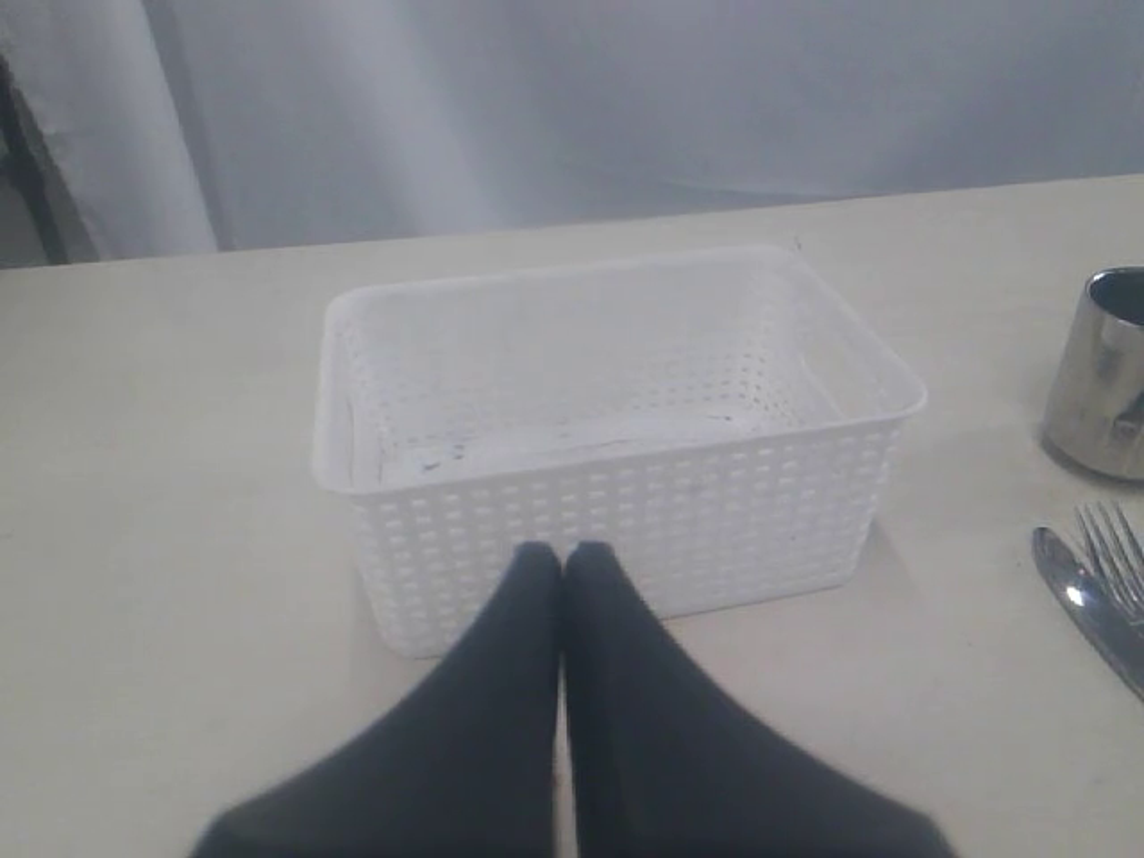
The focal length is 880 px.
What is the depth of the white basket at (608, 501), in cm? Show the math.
Physical size ≈ 20.0 cm
Edge pixels: (317, 481), (912, 416)
Size in the image = √((912 - 317)² + (481 - 416)²) = 599 px
Depth = focal length · physical size / size in the image = 880 · 20.0 / 599 = 29.4 cm
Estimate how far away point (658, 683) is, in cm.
7.8
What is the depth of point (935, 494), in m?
0.402
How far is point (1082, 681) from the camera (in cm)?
31.8
